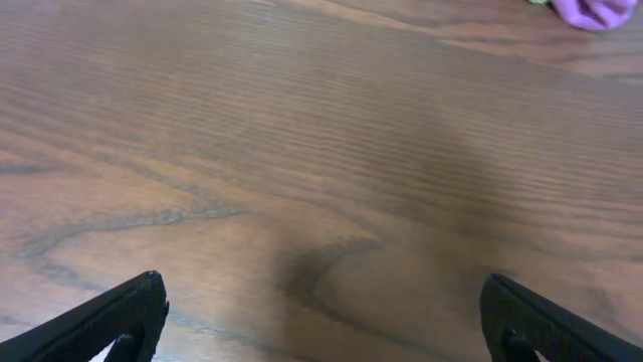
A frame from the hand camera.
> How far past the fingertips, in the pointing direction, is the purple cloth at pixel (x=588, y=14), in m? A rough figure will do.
0.24 m.
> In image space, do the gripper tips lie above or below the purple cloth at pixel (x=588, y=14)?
Below.
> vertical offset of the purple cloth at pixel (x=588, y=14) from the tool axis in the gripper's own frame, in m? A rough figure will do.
Up: 0.08 m.
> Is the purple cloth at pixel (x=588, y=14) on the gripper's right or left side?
Right.
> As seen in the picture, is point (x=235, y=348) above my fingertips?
No.
